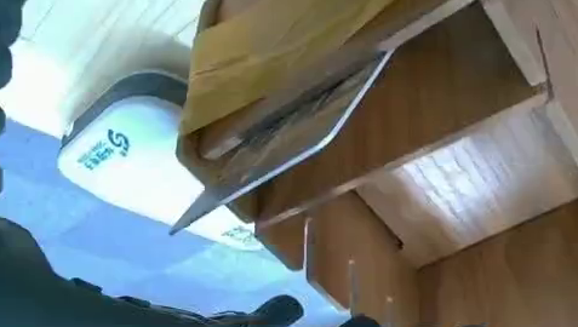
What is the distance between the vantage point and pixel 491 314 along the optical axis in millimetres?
188

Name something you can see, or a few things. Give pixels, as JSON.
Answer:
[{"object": "card", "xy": [284, 155]}]

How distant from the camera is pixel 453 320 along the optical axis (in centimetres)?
20.1

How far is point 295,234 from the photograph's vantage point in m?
0.178

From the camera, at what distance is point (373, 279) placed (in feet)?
0.662

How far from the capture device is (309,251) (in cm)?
18.0

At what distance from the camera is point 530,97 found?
0.116 meters

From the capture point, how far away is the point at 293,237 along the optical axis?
0.177 metres
